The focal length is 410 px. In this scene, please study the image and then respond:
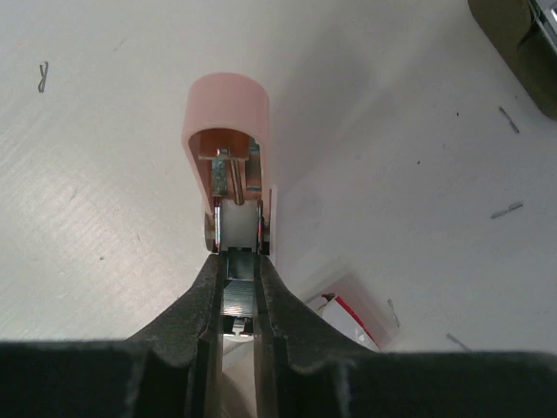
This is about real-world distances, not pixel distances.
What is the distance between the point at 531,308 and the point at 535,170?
5.6 centimetres

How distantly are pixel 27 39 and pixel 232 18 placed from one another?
0.277 feet

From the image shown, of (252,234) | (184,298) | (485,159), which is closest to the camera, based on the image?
(184,298)

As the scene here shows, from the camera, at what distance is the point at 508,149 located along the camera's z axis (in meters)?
0.164

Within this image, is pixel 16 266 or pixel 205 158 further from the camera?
pixel 16 266

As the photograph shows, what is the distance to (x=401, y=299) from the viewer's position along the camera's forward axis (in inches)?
6.83

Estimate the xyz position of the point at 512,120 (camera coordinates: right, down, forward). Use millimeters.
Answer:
(88, -33, 163)

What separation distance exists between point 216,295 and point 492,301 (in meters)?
0.126

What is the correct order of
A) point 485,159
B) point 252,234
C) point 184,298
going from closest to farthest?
1. point 184,298
2. point 252,234
3. point 485,159

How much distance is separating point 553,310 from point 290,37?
5.97 inches

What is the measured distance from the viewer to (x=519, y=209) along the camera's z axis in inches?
6.59

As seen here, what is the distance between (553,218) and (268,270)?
0.392 feet

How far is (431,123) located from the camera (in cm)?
16.3

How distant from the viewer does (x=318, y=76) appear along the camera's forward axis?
6.33 inches

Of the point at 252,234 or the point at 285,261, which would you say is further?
the point at 285,261

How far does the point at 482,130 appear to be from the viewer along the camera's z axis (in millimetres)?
163

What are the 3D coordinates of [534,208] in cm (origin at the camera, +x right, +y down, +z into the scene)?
(9.9, 0.0, 16.7)

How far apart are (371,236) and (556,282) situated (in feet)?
0.248

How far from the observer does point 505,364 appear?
3.5cm

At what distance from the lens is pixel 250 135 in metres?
0.109

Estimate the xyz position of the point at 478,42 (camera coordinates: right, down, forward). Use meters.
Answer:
(0.074, -0.062, 0.158)

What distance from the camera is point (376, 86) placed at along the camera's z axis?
16.1cm

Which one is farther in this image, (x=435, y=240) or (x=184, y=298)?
(x=435, y=240)
